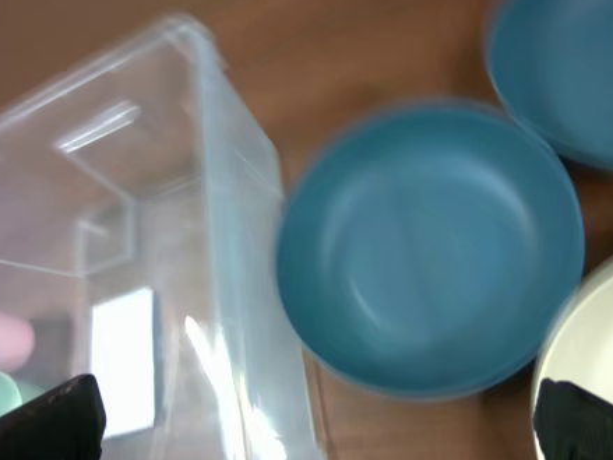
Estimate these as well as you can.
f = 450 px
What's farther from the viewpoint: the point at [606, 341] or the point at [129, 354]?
point at [129, 354]
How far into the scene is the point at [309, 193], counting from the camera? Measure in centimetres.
34
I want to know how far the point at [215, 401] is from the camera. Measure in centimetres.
36
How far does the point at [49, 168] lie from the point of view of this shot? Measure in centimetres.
44
